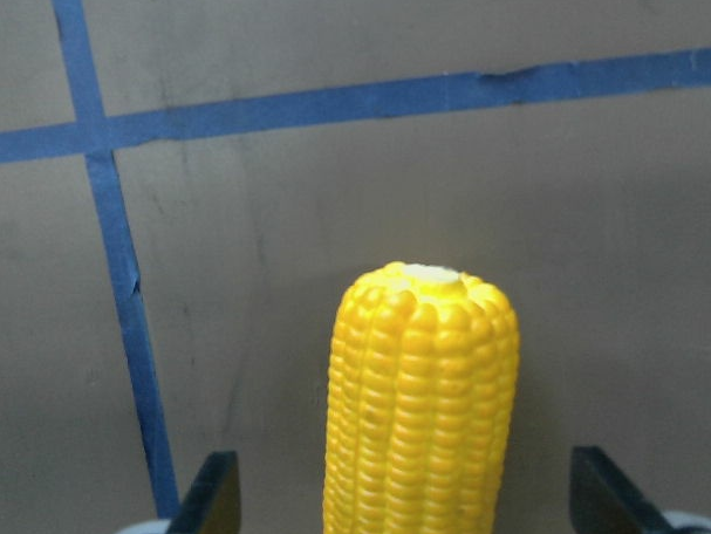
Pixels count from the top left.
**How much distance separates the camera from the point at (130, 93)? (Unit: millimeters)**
170mm

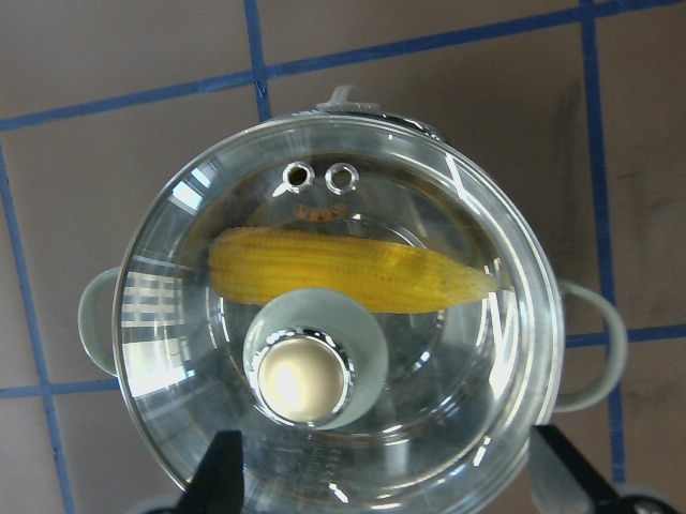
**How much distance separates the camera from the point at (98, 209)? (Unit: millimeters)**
423mm

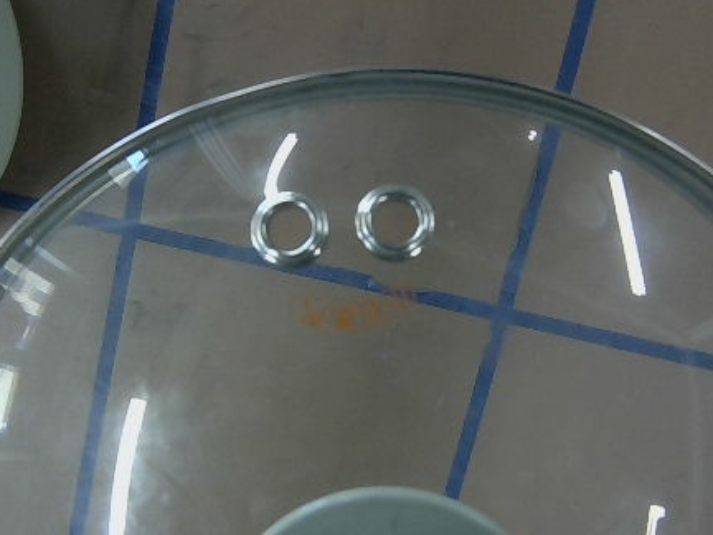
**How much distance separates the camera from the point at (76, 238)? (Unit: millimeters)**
187mm

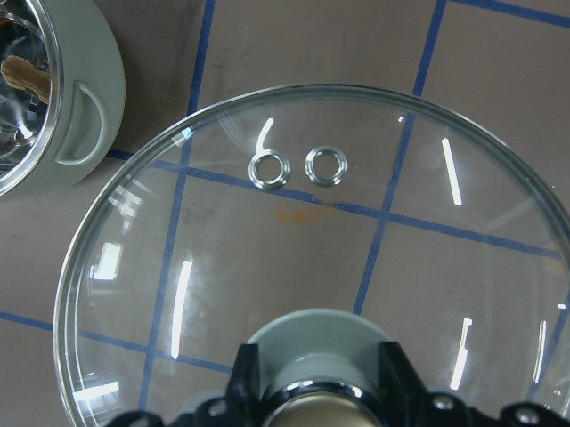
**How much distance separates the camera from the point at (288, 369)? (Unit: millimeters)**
141mm

